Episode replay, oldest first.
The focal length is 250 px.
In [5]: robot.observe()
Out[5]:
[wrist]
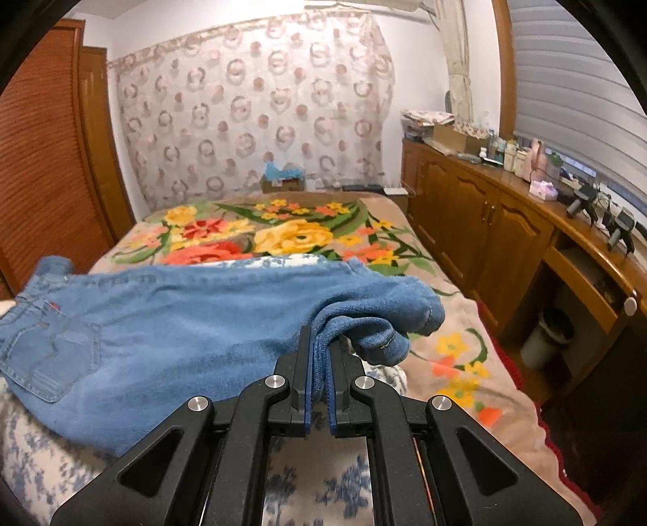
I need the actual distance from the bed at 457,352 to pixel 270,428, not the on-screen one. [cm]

Around 56.9 cm, point to point.

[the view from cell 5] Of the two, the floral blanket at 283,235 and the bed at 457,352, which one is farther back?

The floral blanket is the farther one.

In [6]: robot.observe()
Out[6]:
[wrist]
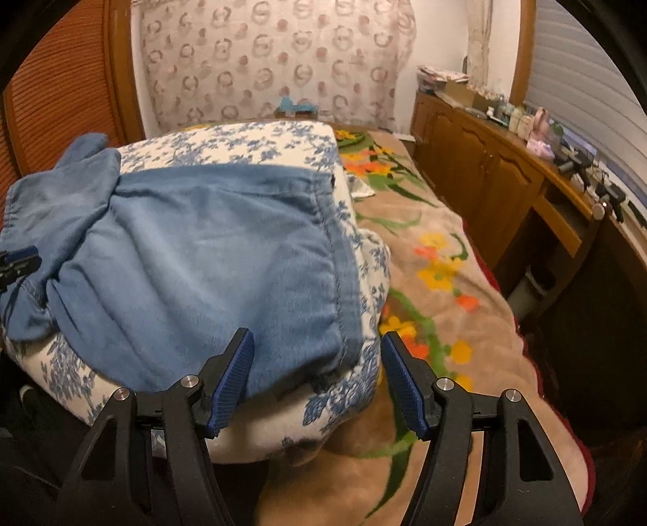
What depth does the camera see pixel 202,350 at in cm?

Roughly 12.5 cm.

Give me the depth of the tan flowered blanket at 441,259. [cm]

About 53.5 cm.

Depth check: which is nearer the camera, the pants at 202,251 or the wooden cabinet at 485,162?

The pants, it seems.

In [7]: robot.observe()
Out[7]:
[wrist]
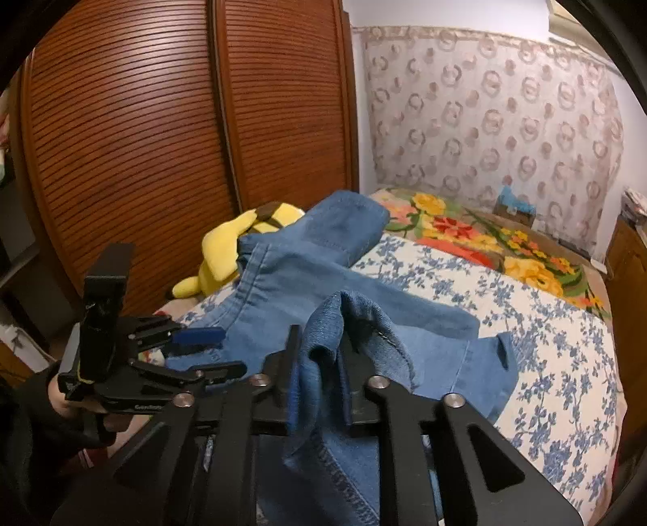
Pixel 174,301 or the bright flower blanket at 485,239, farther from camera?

It's the bright flower blanket at 485,239.

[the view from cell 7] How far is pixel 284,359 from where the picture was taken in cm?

Its depth is about 8.7 cm.

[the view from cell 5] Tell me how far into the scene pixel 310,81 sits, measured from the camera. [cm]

Estimated at 147.6 cm.

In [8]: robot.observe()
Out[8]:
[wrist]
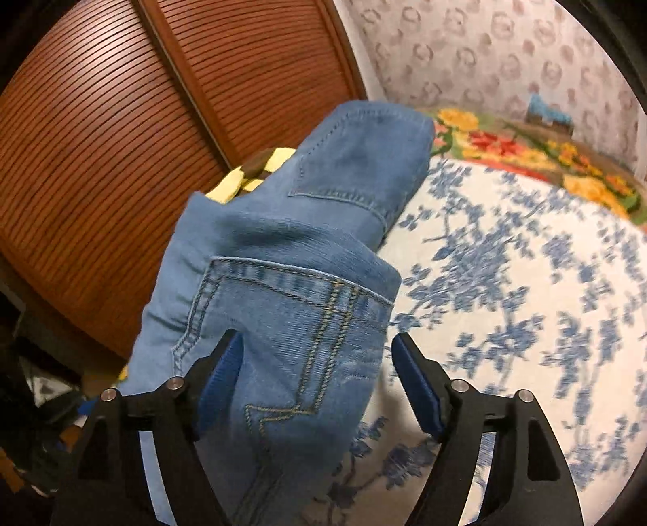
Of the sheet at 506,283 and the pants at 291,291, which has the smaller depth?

That would be the pants.

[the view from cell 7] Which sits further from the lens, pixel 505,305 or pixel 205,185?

Pixel 205,185 is further away.

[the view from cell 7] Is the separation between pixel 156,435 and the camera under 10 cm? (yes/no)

Yes

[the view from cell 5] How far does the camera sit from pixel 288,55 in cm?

Looks like 133.8 cm.

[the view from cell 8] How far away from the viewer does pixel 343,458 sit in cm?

About 11.2 cm.

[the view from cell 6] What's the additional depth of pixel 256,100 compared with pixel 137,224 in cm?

Pixel 256,100 is farther by 151.0 cm.

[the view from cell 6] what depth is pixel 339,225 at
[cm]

Roughly 19.2 cm.

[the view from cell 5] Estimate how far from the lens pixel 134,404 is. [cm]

That's 10.2 cm.

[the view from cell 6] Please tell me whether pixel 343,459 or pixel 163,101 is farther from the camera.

I'd go with pixel 163,101.

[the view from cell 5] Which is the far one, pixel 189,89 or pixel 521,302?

The farther one is pixel 189,89.

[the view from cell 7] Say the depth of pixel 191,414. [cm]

The camera is 5.7 cm from pixel 191,414.

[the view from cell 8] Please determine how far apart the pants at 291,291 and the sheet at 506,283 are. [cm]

It comes to 14.8 cm.

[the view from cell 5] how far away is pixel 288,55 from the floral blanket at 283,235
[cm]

148.1 cm

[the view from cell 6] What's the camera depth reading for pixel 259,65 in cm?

I'd estimate 146.4 cm.

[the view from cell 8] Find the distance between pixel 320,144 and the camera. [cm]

I'd estimate 25.9 cm.

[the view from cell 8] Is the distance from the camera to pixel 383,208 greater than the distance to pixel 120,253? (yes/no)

No

